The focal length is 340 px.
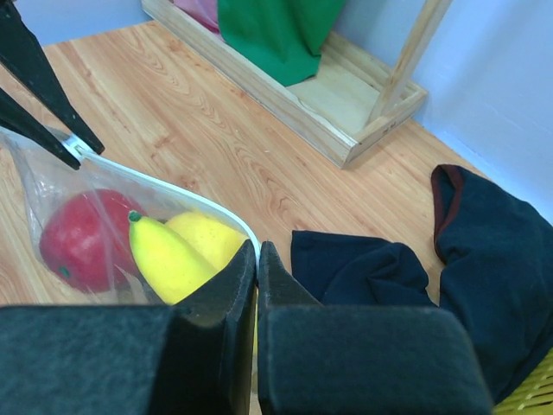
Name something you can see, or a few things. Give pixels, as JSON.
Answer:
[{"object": "zipper", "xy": [184, 193]}]

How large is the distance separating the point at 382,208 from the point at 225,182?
0.238 meters

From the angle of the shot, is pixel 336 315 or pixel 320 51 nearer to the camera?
pixel 336 315

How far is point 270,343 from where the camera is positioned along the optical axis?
3.2 centimetres

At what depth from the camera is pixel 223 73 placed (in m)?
0.631

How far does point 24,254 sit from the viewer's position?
1.276 feet

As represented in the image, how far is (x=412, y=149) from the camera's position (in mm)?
592

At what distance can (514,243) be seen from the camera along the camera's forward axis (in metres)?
0.404

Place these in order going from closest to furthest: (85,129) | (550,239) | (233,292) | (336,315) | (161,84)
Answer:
(336,315), (233,292), (85,129), (550,239), (161,84)

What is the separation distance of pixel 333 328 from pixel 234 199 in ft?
1.472

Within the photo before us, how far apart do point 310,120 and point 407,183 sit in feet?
0.613

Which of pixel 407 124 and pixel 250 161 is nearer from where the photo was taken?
pixel 250 161

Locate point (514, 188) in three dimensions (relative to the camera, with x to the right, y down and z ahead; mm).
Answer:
(415, -28, 573)

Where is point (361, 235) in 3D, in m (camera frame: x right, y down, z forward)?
(0.123, 0.043, 0.472)

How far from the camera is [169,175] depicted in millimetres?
484

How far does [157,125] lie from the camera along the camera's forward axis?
53.6cm

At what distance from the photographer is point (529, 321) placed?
0.362 m

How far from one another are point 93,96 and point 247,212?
0.335 meters
